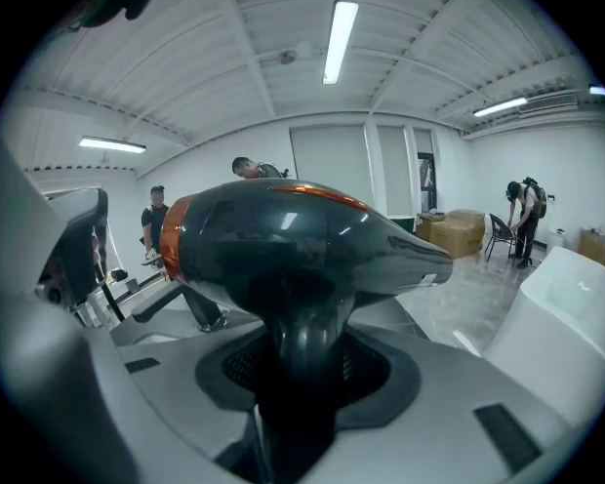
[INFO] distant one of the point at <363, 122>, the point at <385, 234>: the point at <363, 122>
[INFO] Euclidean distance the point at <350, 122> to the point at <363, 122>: 1.0 ft
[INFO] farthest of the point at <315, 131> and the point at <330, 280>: the point at <315, 131>
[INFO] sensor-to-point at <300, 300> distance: 0.2 ft
